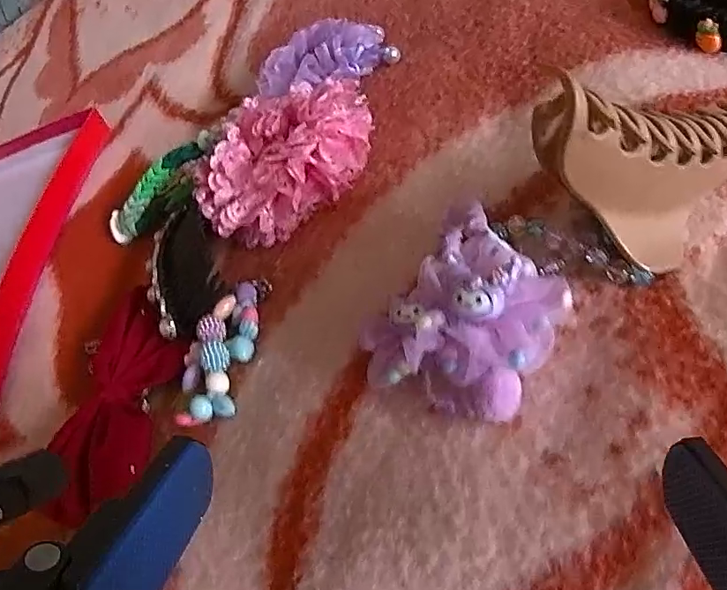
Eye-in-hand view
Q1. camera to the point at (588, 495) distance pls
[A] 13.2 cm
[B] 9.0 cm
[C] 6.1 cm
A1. A

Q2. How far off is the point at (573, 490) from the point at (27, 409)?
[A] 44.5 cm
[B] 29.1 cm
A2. B

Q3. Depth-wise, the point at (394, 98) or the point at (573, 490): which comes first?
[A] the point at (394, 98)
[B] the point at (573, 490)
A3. B

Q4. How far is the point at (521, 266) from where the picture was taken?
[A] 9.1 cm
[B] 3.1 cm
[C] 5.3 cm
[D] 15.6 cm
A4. D

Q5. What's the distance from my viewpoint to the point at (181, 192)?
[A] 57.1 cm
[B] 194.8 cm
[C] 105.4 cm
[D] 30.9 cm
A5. D

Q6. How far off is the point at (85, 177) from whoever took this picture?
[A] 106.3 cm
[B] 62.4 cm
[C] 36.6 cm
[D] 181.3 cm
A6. C

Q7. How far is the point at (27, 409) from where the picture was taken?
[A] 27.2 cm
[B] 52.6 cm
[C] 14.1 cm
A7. A

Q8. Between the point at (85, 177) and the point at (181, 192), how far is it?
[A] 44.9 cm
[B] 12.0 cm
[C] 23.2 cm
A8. B

